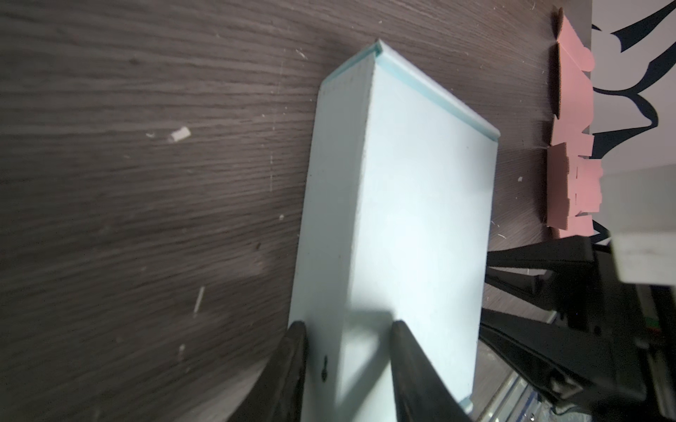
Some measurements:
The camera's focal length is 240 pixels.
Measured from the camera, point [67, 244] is 7 cm away.
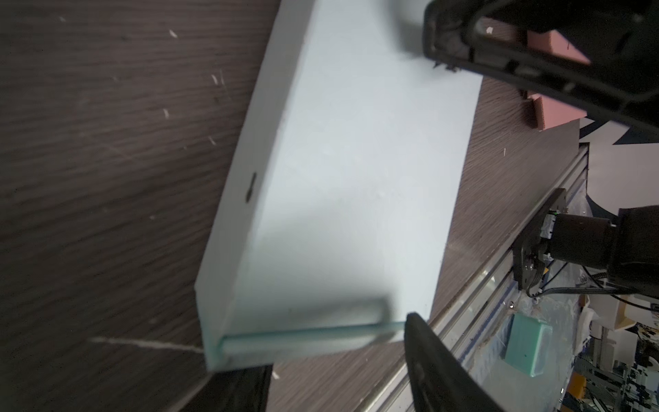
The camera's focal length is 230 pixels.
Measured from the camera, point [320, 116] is 7 cm away.
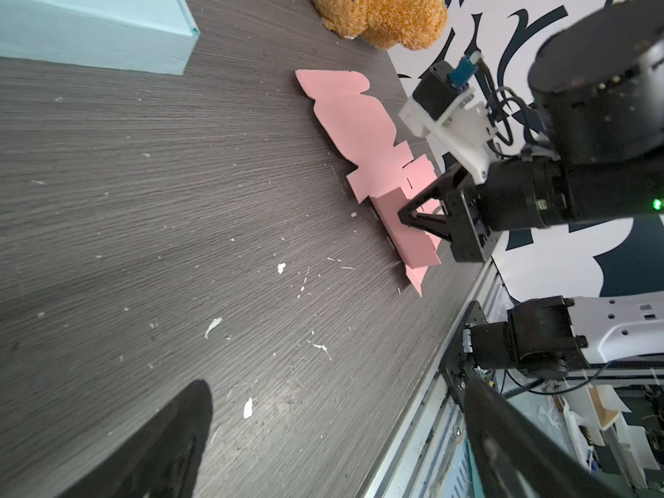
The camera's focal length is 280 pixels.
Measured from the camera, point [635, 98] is 13 cm away.
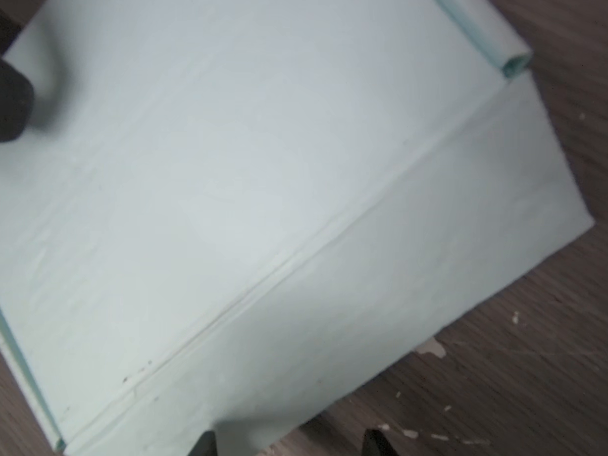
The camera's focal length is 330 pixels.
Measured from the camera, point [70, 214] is 9 cm away.
